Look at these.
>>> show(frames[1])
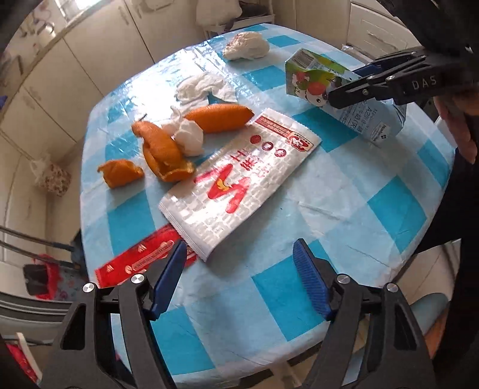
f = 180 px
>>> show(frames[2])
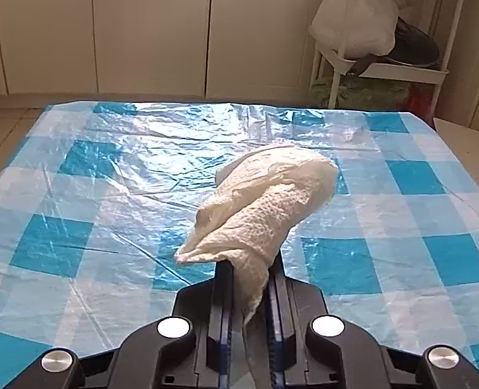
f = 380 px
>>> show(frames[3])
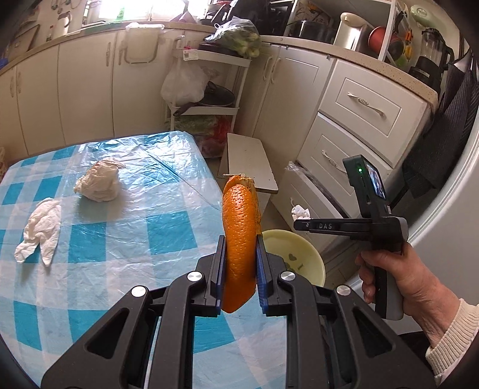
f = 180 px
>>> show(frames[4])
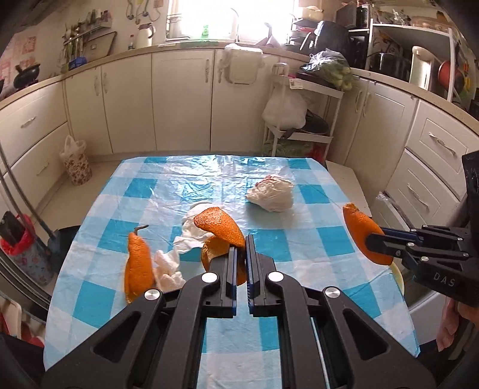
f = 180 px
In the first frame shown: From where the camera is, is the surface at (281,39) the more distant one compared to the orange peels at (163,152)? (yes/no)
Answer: Yes
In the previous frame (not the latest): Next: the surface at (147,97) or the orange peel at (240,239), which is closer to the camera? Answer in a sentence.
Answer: Looking at the surface at (147,97) and the orange peel at (240,239), the camera sits closer to the orange peel at (240,239).
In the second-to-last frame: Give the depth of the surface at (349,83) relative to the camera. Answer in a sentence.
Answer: The z-distance from the camera to the surface at (349,83) is 0.418 m.
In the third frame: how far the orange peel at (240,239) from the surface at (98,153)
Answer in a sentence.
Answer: The estimated distance from the surface at (98,153) to the orange peel at (240,239) is 0.329 m.
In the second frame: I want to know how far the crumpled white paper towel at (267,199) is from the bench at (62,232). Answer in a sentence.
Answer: As the crow flies, the crumpled white paper towel at (267,199) to the bench at (62,232) is 0.209 m.
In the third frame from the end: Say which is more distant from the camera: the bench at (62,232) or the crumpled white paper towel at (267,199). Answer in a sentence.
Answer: Of the bench at (62,232) and the crumpled white paper towel at (267,199), the more remote from the camera is the bench.
